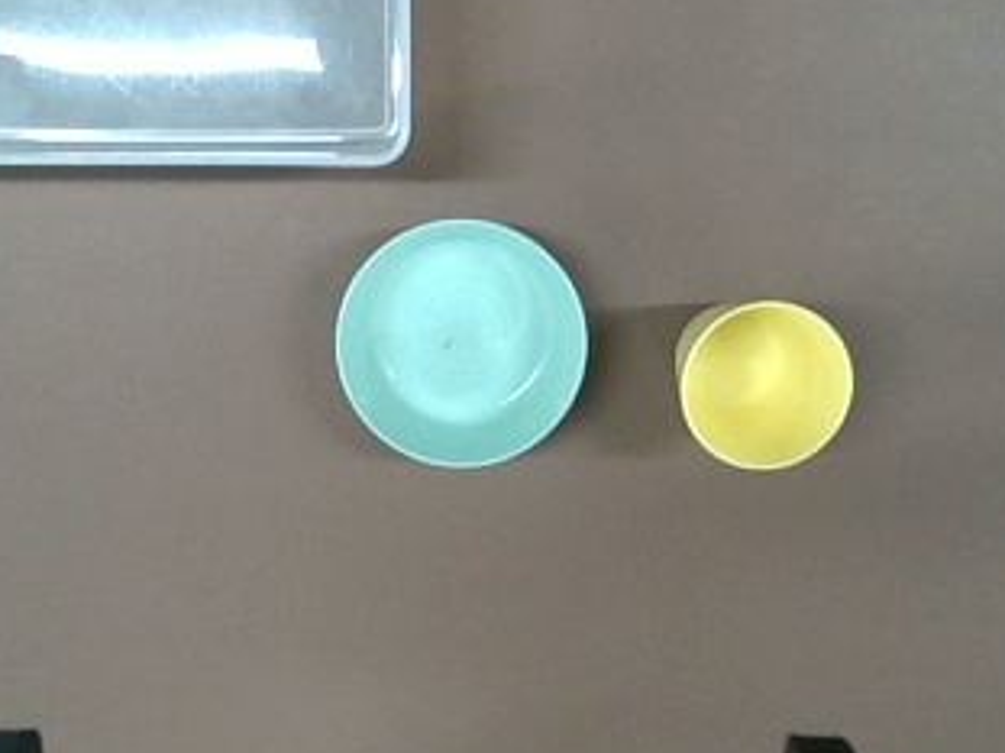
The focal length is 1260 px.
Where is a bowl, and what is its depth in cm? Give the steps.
Location: (460, 347)
Edge pixels: (337, 344), (589, 344)
Size in the image = 589 − 337 = 252 px
Actual size ≈ 12.5 cm
Depth = focal length × actual size / size in the image = 1260 × 12.5 / 252 = 62.5 cm
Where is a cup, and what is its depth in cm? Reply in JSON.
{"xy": [767, 386], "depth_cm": 59.9}
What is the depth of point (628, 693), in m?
0.67
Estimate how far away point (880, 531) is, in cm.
65.9
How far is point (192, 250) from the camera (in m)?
0.64
